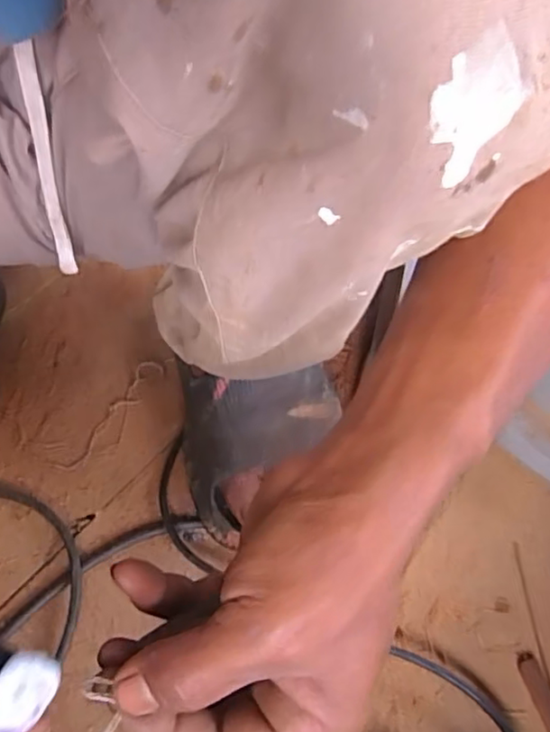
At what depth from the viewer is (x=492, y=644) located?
1.394 ft

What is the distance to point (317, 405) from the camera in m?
0.467

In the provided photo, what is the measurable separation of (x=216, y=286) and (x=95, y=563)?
276 mm

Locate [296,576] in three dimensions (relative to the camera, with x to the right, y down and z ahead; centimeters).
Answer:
(0.7, 6.7, 19.3)

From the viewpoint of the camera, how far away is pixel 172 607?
0.244m

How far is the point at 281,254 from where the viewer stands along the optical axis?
0.196 meters

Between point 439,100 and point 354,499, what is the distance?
0.123m

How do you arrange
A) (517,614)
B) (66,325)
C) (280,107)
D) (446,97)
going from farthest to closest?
(66,325) > (517,614) > (280,107) > (446,97)

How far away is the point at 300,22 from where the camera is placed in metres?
0.133

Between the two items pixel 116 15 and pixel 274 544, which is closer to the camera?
pixel 116 15

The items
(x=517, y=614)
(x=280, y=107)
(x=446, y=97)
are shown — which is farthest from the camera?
(x=517, y=614)

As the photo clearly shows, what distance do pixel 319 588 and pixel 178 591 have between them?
0.081 meters

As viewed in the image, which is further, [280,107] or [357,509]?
[357,509]

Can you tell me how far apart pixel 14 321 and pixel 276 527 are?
416 millimetres

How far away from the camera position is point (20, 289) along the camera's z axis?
0.562 metres

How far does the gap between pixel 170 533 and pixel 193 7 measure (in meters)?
0.365

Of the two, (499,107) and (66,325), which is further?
(66,325)

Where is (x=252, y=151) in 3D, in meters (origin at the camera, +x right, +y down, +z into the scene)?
(-0.007, -0.059, 0.184)

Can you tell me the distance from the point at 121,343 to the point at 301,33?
43.5 cm

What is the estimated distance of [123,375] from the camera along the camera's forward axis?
1.718 ft

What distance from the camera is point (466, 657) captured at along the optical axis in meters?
0.419

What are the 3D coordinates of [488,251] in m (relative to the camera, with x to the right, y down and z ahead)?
(0.081, -0.043, 0.255)

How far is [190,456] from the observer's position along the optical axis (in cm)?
46.0
